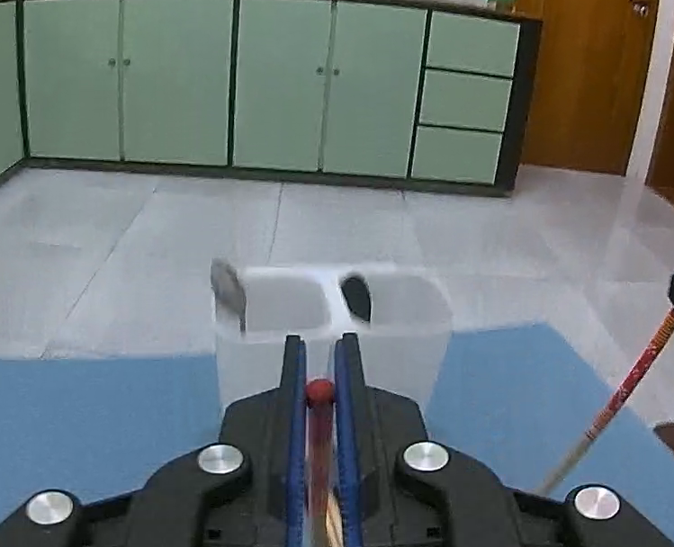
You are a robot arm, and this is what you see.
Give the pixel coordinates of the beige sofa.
I don't see a beige sofa.
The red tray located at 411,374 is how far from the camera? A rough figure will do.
No red tray in view, so I can't say.
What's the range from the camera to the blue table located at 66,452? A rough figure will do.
35 centimetres
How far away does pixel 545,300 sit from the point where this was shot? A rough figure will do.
159 centimetres
